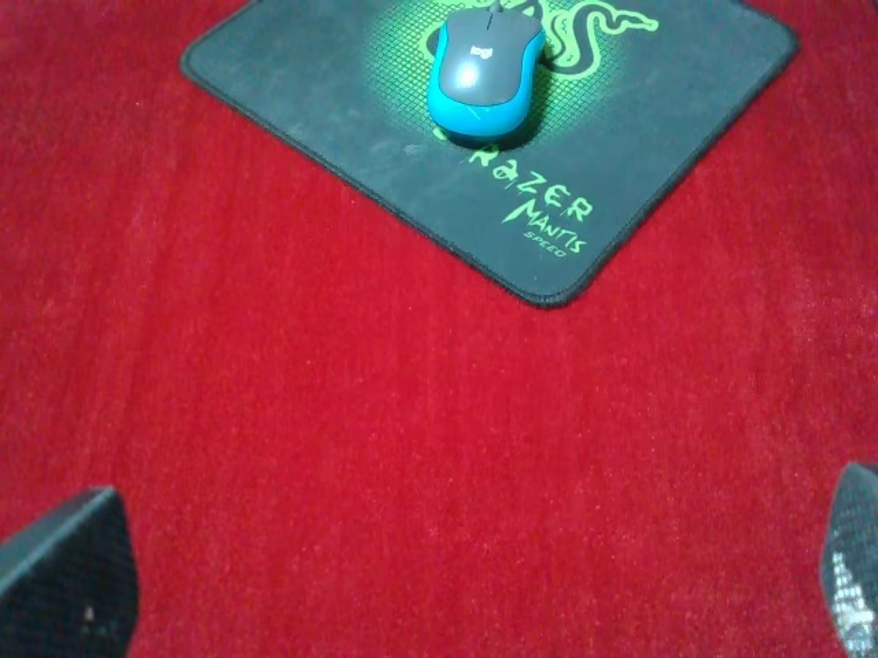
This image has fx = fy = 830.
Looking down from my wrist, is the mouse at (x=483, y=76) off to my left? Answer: no
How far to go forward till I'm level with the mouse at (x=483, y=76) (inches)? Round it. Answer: 13 inches
